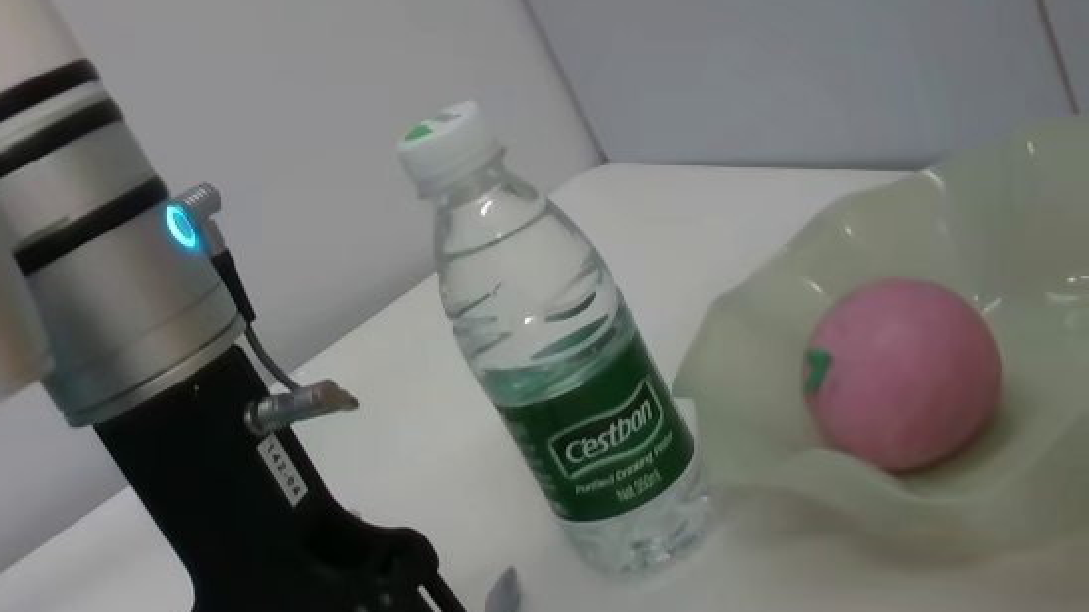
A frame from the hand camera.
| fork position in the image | Not visible |
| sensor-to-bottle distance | 0.407 meters |
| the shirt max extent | No shirt in this image |
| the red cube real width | Not found |
